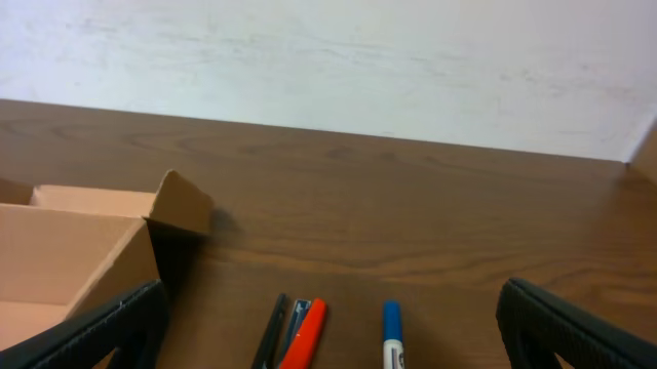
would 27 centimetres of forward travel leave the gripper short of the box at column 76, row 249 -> No.
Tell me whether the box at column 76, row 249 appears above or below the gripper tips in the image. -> Above.
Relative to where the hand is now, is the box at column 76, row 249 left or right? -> left
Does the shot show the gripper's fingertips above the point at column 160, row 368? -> Yes.
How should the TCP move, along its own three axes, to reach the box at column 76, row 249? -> Left 17.9 centimetres, down 7.0 centimetres, forward 12.2 centimetres.
